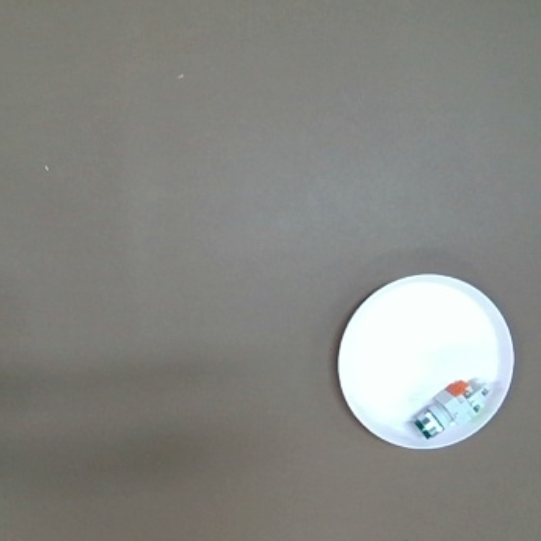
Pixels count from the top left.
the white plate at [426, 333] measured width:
18.6 cm
